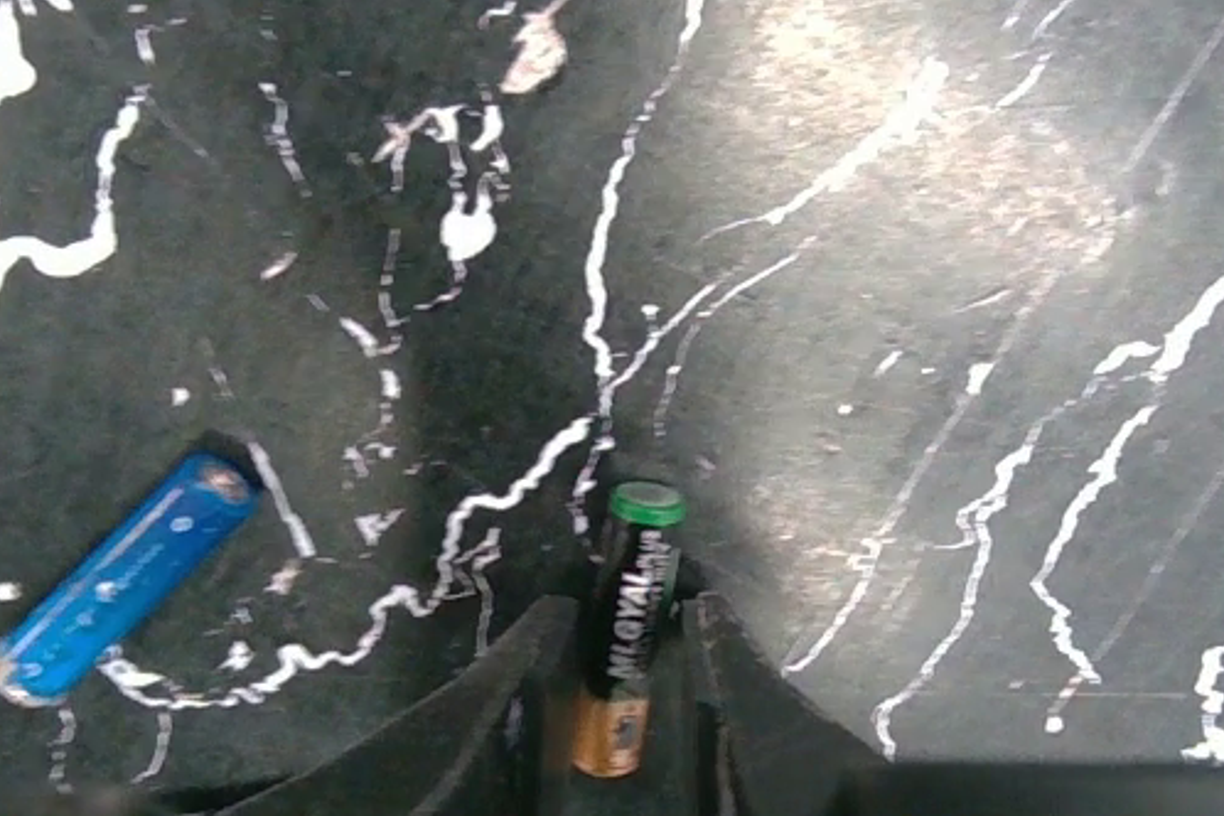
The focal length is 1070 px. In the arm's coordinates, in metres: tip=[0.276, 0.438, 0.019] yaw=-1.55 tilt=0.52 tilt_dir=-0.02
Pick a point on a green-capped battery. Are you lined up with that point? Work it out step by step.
Green-capped battery: pixel (635, 578)
Spot straight below the gripper: (621, 616)
Error right in the image ≈ 0.002 m
Error up in the image ≈ 0.007 m
Image right, in the arm's axes = (cos(yaw), sin(yaw)) = (cos(-1.55), sin(-1.55)) = (0.021, -1.000)
Image up, in the arm's axes = (-sin(yaw), cos(yaw)) = (1.000, 0.021)
Move = error right * image right + error up * image up = 0.002 * (0.021, -1.000) + 0.007 * (1.000, 0.021) = (0.007, -0.002) m
New position = tip + move = (0.276, 0.438) + (0.007, -0.002) = (0.283, 0.436) m
Length of the move = sqrt(0.007^2 + (-0.002)^2) = 0.007 m
Lined up (within 0.02 m)? 0.007 < 0.02, so yes
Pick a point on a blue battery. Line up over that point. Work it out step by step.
Blue battery: pixel (188, 517)
Spot straight below the gripper: (621, 616)
Error right in the image ≈ -0.054 m
Error up in the image ≈ 0.019 m
Image right, in the arm's axes = (cos(yaw), sin(yaw)) = (cos(-1.55), sin(-1.55)) = (0.021, -1.000)
Image up, in the arm's axes = (-sin(yaw), cos(yaw)) = (1.000, 0.021)
Move = error right * image right + error up * image up = -0.054 * (0.021, -1.000) + 0.019 * (1.000, 0.021) = (0.018, 0.054) m
New position = tip + move = (0.276, 0.438) + (0.018, 0.054) = (0.294, 0.492) m
Length of the move = sqrt(0.018^2 + 0.054^2) = 0.057 m
Lined up to begin with (within 0.02 m)? 0.057 >= 0.02, so no
